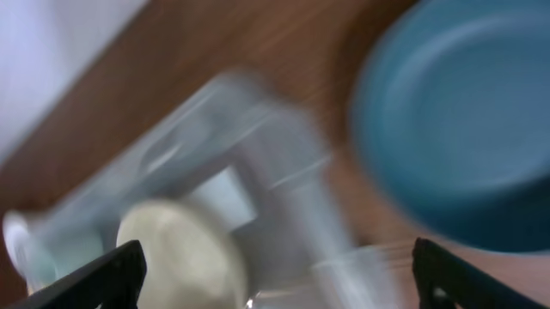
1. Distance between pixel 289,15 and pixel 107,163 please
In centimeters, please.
37.4 cm
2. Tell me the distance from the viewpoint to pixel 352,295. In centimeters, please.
31.3 cm
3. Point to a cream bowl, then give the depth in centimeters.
185,257, 38.1 cm
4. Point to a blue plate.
464,129
